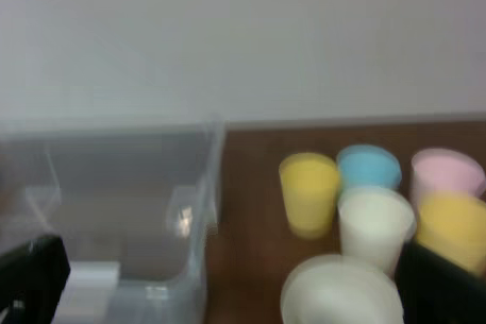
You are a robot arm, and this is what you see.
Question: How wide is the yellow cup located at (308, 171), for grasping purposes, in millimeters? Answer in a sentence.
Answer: The width across the yellow cup located at (308, 171) works out to 66 mm.

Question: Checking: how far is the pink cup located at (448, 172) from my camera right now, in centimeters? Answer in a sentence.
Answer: The pink cup located at (448, 172) appears at a camera distance of 43 cm.

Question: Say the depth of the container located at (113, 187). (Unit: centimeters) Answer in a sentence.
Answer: The camera is separated from the container located at (113, 187) by 55 cm.

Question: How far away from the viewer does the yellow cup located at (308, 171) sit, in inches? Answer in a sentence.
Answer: The yellow cup located at (308, 171) lies at roughly 18 in from the camera.

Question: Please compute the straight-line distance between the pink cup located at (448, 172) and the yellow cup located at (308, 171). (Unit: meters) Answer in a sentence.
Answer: In the real scene, the pink cup located at (448, 172) and the yellow cup located at (308, 171) are separated by 0.17 m, point to point.

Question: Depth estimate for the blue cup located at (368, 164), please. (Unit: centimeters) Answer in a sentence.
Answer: Relative to the camera, the blue cup located at (368, 164) sits at a depth of 46 cm.

